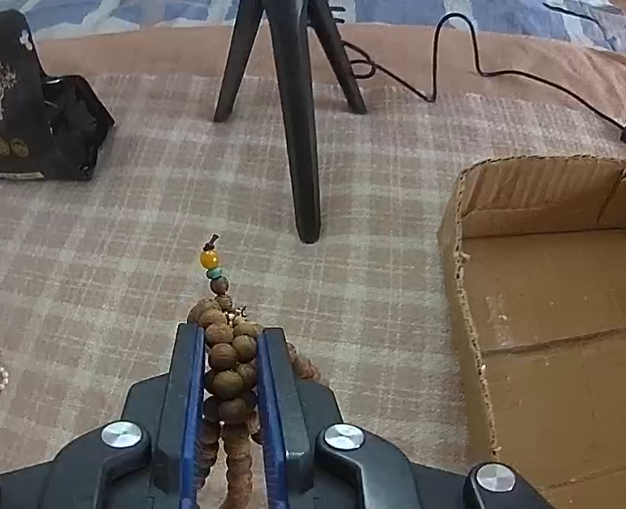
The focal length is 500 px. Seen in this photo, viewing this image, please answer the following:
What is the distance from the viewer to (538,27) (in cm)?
49.5

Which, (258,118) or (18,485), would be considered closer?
(18,485)

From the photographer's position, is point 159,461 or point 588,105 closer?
point 159,461

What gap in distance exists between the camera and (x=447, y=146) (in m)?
0.364

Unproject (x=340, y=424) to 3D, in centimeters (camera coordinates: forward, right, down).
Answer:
(8.7, 0.6, 3.1)

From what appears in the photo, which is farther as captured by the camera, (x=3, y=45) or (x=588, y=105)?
(x=588, y=105)

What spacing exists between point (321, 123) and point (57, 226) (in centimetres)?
21.4

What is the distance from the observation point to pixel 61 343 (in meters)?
0.270

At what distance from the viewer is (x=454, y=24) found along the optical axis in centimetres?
48.9

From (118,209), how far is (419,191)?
8.29 inches

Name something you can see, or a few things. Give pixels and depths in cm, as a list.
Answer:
- cardboard box (617, 344): 26.3 cm
- black tripod (284, 84): 27.4 cm

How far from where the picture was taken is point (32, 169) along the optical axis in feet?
1.088

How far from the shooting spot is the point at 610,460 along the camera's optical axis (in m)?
0.225

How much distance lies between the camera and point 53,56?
450 mm

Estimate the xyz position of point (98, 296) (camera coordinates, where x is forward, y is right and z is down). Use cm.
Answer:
(29.0, -13.2, 2.8)

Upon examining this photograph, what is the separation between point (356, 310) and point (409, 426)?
0.246 ft

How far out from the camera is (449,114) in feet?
1.260

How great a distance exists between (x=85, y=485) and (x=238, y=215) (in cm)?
27.2
